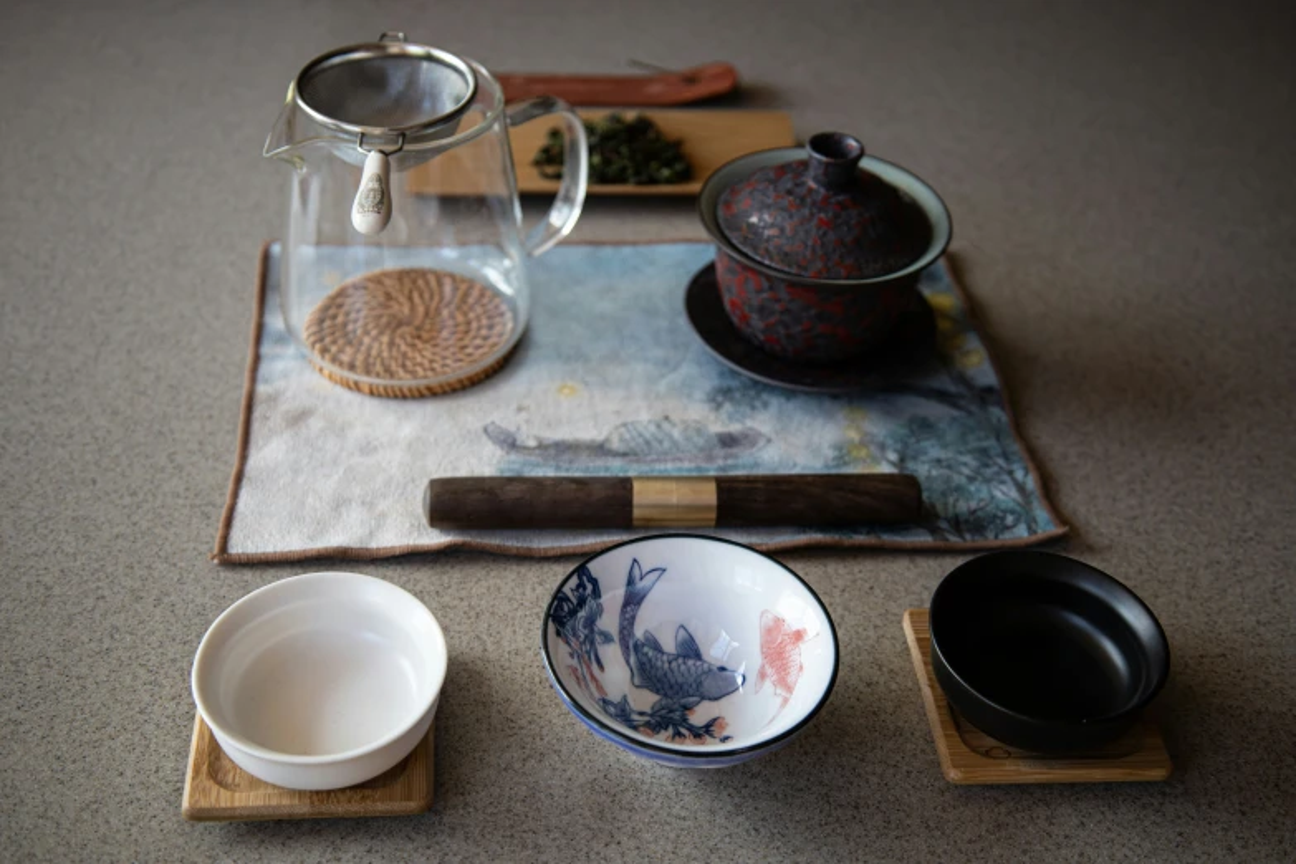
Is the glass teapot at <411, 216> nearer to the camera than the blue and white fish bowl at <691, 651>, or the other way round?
blue and white fish bowl
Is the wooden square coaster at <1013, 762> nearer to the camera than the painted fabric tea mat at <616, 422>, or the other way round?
wooden square coaster
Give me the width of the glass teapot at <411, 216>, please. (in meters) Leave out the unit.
0.113
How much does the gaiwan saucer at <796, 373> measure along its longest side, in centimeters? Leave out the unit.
9.2
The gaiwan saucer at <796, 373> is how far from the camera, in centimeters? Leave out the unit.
68.7
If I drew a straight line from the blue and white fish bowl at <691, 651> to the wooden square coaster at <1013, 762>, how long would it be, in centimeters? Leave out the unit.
10.7
